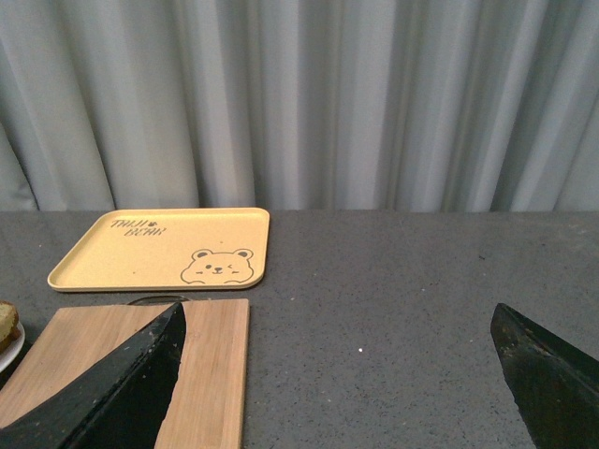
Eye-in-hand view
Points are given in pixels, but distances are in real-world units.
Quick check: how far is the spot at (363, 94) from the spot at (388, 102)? 46 mm
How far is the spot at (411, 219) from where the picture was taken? 699 mm
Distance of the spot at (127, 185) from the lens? 710 mm
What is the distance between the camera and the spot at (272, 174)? 729 mm
